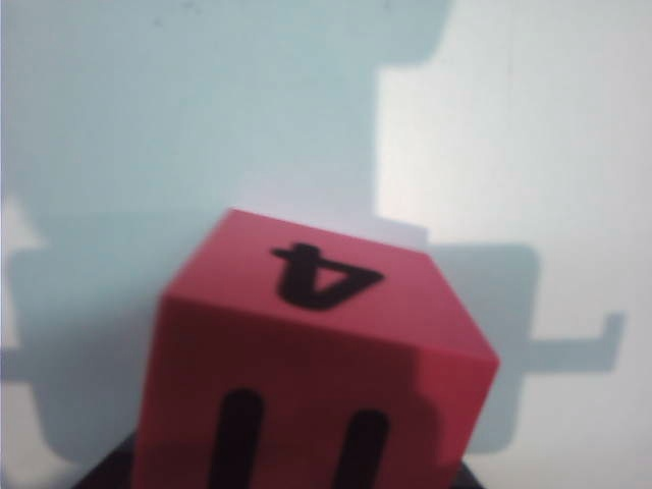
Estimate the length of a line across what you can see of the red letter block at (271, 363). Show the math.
True size ≈ 5.0 cm
Edges: (153, 344), (484, 399)
Apparent size = √((484 − 153)² + (399 − 344)²) = 336 px
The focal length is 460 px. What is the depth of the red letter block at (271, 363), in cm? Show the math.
Depth = focal length × true size ÷ apparent size = 460 × 5.0 ÷ 336 = 6.8 cm
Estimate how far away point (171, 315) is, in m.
0.066
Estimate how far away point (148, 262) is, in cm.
11.7
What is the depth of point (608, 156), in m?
0.113
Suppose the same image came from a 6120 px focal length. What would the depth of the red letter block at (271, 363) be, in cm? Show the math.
Depth = focal length × true size ÷ apparent size = 6120 × 5.0 ÷ 336 = 91.1 cm
